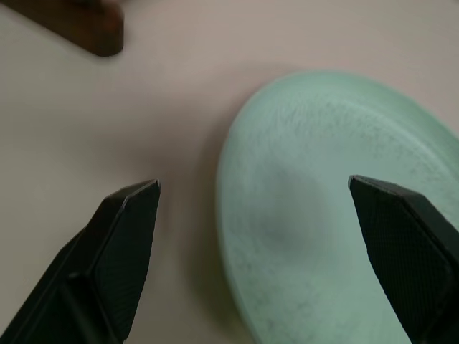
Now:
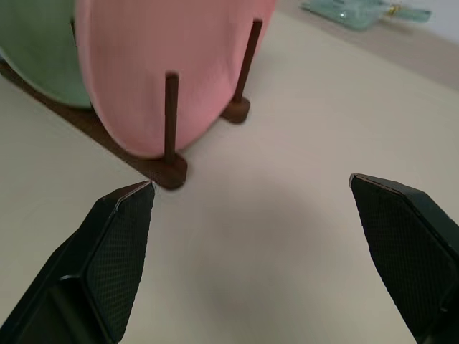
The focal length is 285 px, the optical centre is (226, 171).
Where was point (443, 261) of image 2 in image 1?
on the gripper
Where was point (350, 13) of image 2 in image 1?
out of view
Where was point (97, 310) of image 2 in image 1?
on the gripper
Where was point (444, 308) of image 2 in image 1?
on the gripper
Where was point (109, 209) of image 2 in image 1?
on the gripper
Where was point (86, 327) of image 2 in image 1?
on the gripper
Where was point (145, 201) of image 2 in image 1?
on the gripper
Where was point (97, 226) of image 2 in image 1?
on the gripper
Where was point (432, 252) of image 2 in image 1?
on the gripper
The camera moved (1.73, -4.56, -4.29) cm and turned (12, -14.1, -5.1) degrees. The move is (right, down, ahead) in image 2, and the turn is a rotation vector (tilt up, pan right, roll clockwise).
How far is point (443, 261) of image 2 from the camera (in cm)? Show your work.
Same point in image 1: it moves with the camera, so can't triangulate
Estimated depth ~ 6.0 cm
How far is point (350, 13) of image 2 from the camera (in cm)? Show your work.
Same point in image 1: out of view, so can't triangulate
Estimated depth ~ 48.6 cm
